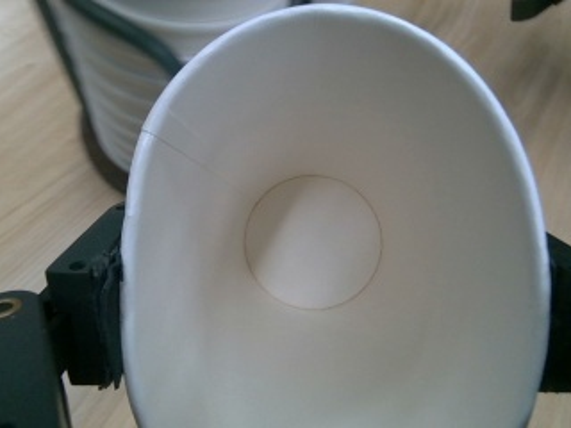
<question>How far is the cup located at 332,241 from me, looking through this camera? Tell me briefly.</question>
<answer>It's 13.6 centimetres away.</answer>
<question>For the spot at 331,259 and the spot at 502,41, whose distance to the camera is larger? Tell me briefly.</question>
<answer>It would be the spot at 502,41.</answer>
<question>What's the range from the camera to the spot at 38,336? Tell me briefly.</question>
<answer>5.6 centimetres from the camera.</answer>
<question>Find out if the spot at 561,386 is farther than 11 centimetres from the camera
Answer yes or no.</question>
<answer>No</answer>
